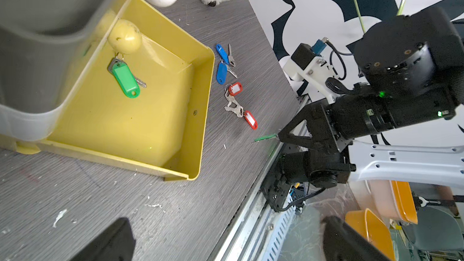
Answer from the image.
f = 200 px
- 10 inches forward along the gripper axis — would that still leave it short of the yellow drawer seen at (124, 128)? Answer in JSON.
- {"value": false}
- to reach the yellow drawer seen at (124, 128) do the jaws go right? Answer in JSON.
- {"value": false}
